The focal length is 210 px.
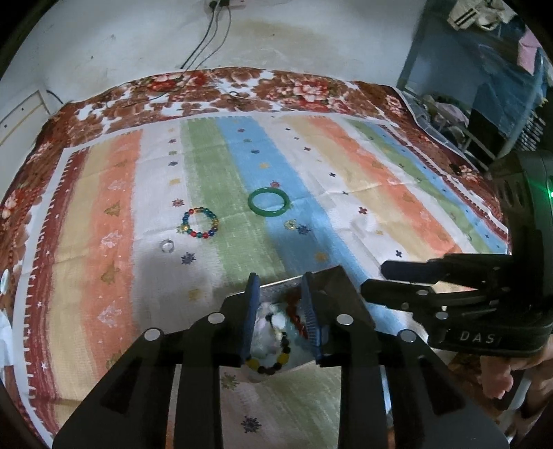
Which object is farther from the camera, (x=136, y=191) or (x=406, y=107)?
(x=406, y=107)

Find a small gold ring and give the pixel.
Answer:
(289, 224)

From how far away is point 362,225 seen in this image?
39.1cm

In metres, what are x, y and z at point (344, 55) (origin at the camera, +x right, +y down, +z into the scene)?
(0.370, -0.987, 0.878)

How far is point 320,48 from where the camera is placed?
2.695 feet

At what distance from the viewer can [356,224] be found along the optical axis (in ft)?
1.283

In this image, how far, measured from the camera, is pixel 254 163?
0.458 m

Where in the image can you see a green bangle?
(270, 202)

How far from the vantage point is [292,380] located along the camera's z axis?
0.664 feet

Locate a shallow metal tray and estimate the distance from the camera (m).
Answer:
(276,286), 0.229 m

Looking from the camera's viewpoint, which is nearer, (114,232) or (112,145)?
(114,232)

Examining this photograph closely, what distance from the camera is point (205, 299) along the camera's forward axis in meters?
0.253

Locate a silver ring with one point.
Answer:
(167, 246)

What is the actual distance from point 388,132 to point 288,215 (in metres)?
0.785

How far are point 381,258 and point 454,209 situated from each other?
1.434 feet

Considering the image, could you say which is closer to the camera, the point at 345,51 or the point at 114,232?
the point at 114,232

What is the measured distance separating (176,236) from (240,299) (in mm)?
257

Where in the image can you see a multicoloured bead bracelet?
(200, 223)

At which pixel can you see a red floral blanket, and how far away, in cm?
[207,89], 70.0 cm

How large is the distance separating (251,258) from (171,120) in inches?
21.06

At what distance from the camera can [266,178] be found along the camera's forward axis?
16.98 inches

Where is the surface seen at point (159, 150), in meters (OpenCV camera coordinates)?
(-0.295, -0.190, 0.436)

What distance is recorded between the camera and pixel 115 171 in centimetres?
36.8
